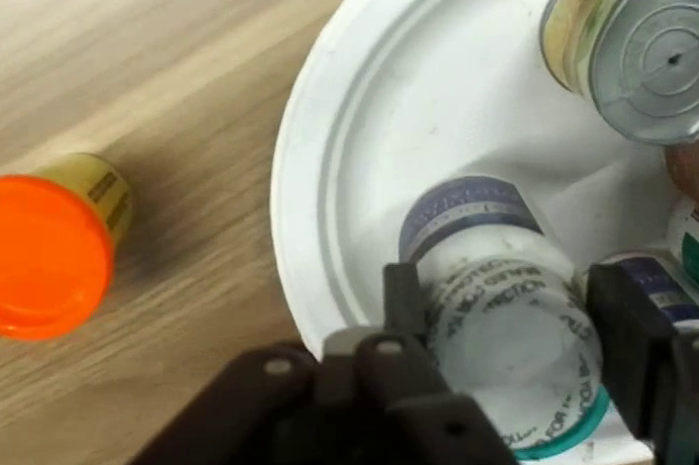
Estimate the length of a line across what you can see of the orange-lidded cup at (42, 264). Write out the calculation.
True size ~ 4.9 cm
Opposite edges: (15, 175), (64, 332)
Apparent size = sqrt((64 - 15)**2 + (332 - 175)**2) = 164 px
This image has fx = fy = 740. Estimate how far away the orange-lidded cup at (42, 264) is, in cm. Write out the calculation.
Depth = focal length * true size / apparent size = 740 * 4.9 / 164 = 22.1 cm
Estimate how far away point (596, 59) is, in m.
0.189
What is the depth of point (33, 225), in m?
0.217
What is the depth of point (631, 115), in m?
0.195
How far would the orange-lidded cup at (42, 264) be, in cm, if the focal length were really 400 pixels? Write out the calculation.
Depth = focal length * true size / apparent size = 400 * 4.9 / 164 = 12.0 cm
